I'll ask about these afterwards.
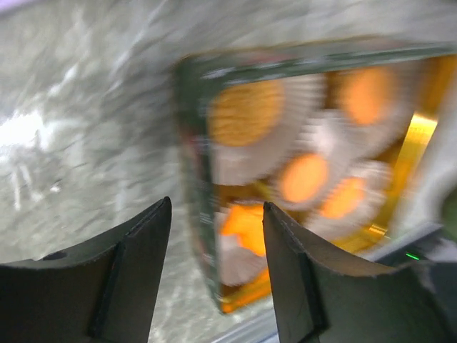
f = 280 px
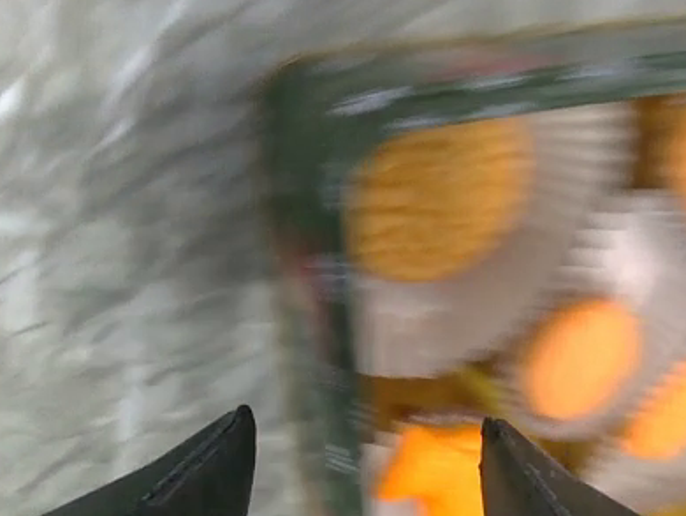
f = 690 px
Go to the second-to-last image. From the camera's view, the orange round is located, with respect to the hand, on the right.
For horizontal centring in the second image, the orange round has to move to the left.
